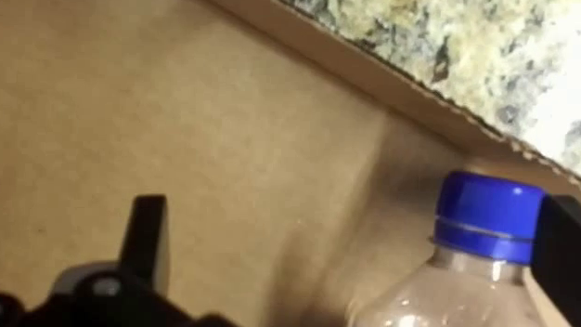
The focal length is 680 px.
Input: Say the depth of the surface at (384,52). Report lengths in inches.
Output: 9.4 inches or so.
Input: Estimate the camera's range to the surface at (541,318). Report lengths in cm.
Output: 24.3 centimeters from the camera.
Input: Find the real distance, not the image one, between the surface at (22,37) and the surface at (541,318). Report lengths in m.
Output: Roughly 0.204 meters.
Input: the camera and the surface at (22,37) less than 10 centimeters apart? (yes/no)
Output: No
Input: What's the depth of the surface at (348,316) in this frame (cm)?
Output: 24.4 centimeters, roughly.
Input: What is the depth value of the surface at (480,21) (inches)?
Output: I'd say 9.5 inches.
